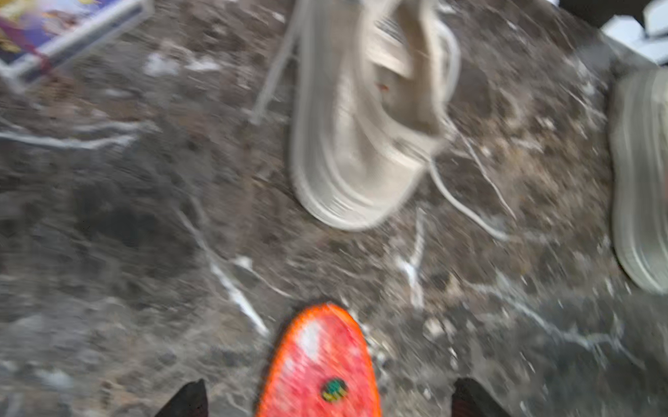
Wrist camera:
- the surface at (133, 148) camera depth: 7.6 inches.
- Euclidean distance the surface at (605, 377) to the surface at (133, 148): 16.4 inches.
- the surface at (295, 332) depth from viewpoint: 7.9 inches.
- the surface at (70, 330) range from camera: 6.4 inches.
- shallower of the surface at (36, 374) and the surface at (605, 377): The surface at (36, 374).
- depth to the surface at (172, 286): 7.3 inches.
